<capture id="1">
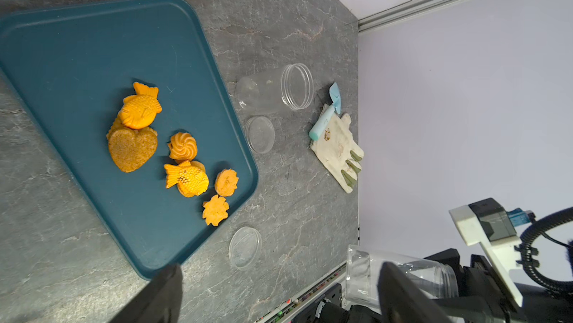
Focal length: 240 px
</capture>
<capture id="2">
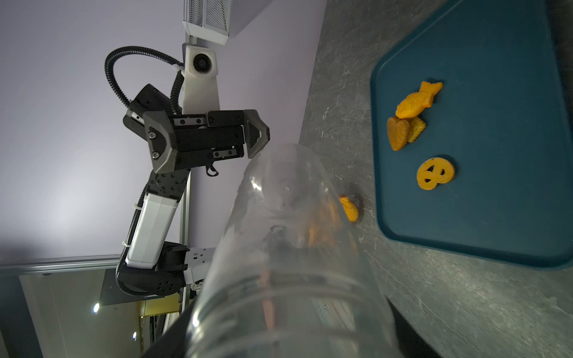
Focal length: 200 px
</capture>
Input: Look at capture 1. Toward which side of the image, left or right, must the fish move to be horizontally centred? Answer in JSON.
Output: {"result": "right"}
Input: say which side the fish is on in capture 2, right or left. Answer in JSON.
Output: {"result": "right"}
